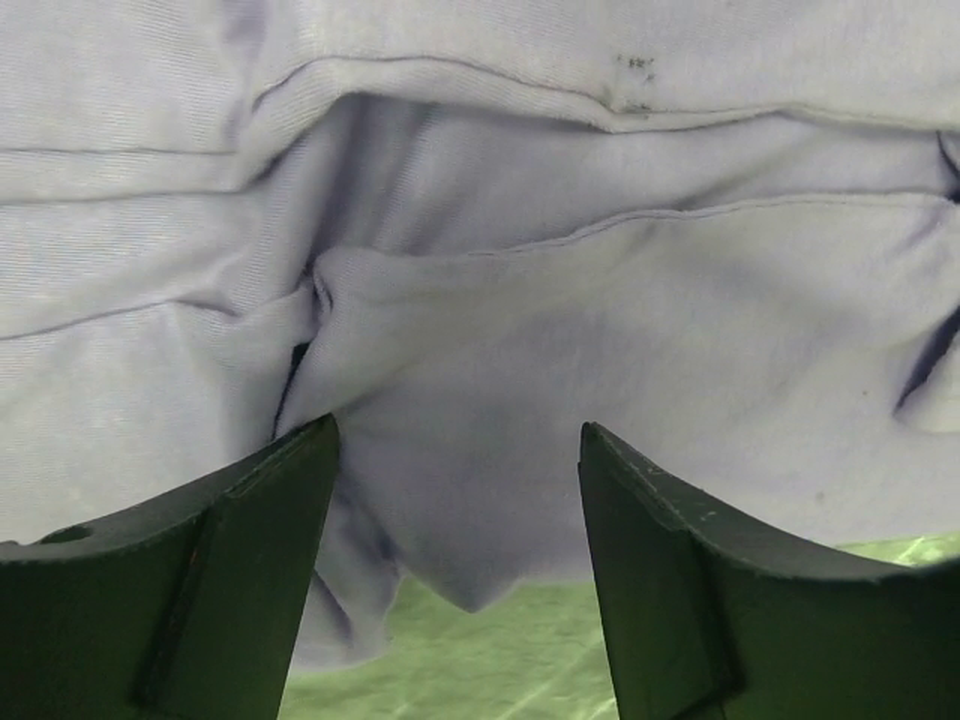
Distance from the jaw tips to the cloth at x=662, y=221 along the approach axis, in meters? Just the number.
0.040

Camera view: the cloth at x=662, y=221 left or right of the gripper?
right

